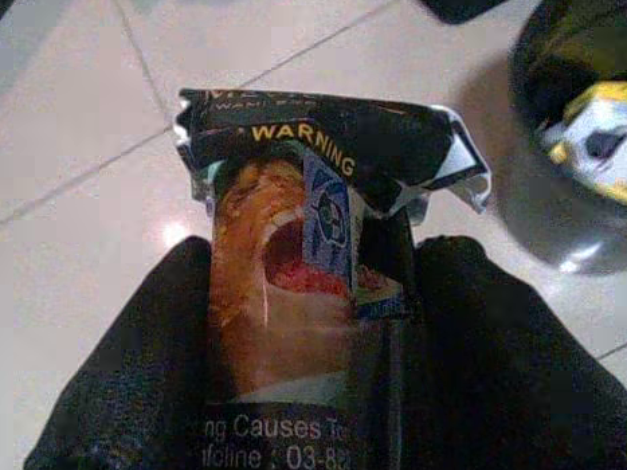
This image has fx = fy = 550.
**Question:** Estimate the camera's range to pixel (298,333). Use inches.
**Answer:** About 3.0 inches.

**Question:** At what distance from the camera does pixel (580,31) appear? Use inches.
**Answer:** About 21.1 inches.

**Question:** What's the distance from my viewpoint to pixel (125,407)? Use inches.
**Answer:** About 2.4 inches.

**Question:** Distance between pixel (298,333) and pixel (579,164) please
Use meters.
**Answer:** About 0.524 meters.

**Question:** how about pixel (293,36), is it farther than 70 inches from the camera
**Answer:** No.

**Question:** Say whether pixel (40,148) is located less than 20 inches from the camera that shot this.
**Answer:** No.

